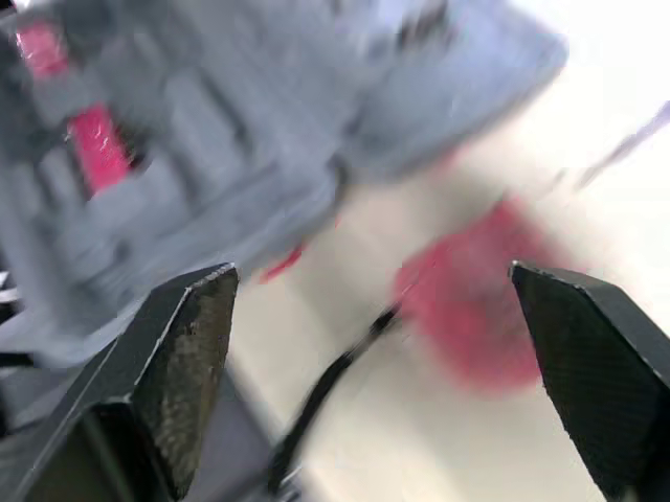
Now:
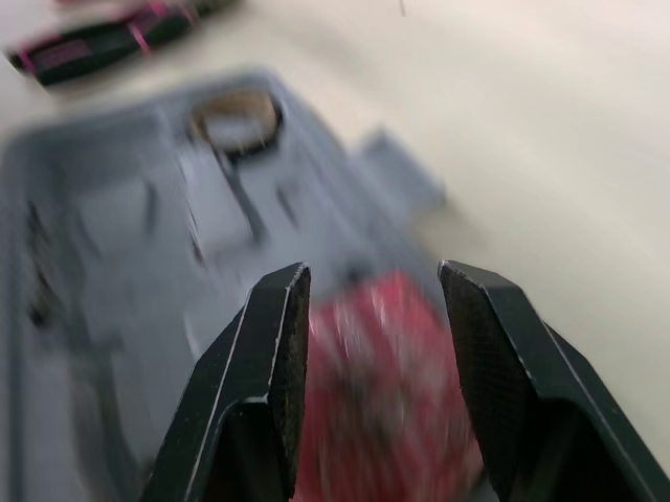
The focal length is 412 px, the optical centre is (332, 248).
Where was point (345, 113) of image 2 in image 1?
out of view
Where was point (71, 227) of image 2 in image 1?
out of view
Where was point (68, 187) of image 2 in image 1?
out of view
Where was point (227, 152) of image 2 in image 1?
out of view
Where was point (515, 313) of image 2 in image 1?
on the gripper
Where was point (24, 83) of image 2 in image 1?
out of view
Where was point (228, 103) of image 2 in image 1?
out of view
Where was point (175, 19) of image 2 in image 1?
out of view
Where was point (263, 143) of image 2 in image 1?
out of view
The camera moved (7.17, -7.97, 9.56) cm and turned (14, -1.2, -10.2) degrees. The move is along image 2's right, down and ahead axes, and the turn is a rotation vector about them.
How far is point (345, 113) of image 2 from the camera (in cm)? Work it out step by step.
In image 1: out of view, so can't triangulate
Estimated depth ≈ 19.7 cm
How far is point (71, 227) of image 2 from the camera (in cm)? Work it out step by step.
In image 1: out of view, so can't triangulate
Estimated depth ≈ 15.5 cm
